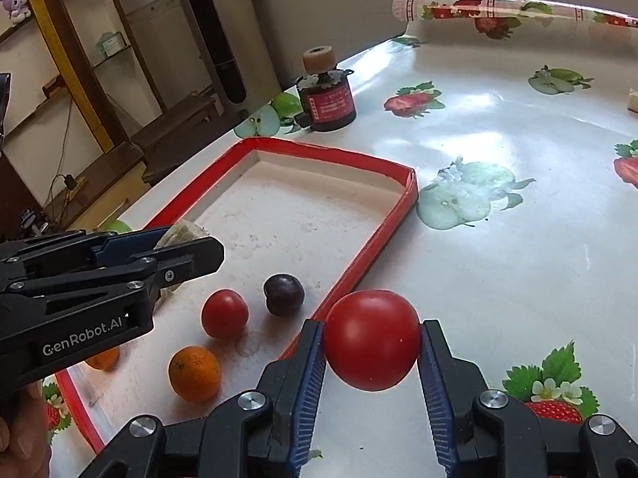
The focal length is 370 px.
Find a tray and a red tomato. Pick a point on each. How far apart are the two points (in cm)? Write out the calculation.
Tray: pixel (314, 213), depth ≈ 30.7 cm
Red tomato: pixel (370, 335), depth ≈ 10.7 cm
Offset across the image ≈ 6.6 cm
Depth offset = 30.7 − 10.7 = 20.0 cm
Total distance = √(offset across the image² + depth offset²) = √(6.6² + 20.0²) = 21.1 cm
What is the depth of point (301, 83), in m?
0.388
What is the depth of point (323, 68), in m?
0.357
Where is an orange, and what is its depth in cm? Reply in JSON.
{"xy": [194, 367], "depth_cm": 19.4}
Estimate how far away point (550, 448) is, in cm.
6.3
